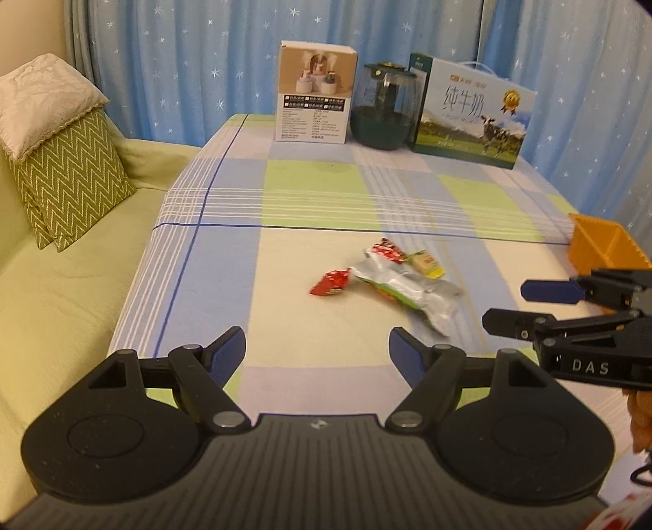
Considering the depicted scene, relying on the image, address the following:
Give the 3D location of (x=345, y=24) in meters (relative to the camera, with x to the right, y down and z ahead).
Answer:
(0.073, -0.624, 0.638)

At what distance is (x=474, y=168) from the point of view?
55.0 cm

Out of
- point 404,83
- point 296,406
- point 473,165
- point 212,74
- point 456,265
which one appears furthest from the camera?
point 212,74

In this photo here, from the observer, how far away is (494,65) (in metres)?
0.61

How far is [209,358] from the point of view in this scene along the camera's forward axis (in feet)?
0.31

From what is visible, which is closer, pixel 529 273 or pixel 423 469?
pixel 423 469

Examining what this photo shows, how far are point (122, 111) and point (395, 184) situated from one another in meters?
1.15

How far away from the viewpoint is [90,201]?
768 millimetres

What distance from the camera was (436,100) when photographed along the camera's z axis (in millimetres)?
490

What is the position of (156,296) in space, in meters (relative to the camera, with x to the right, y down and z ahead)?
(-0.154, 0.036, 0.260)

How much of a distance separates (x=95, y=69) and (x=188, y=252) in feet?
3.86

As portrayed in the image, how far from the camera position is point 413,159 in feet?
1.75

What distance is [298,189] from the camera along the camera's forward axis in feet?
1.35

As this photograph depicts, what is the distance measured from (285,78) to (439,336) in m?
0.46

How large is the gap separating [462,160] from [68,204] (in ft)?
3.57

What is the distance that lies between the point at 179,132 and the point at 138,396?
117.3 cm

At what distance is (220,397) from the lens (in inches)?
2.65

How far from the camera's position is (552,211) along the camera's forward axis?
0.47 meters

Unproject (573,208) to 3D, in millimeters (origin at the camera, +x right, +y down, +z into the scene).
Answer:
(583, -113, 508)

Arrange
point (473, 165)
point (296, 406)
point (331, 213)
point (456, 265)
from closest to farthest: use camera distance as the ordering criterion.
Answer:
point (296, 406)
point (456, 265)
point (331, 213)
point (473, 165)

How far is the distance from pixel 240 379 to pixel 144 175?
1.02 meters

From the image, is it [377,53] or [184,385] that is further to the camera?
[377,53]
